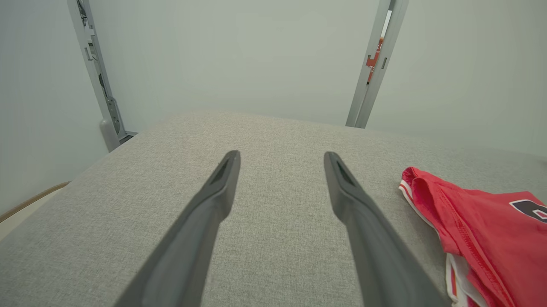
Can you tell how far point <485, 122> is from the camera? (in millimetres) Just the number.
725
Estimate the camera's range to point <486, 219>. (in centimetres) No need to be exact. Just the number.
21
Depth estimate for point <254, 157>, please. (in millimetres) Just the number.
335
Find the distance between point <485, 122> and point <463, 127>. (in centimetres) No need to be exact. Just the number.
7
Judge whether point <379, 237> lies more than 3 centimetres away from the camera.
Yes
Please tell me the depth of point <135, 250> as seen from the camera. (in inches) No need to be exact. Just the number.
8
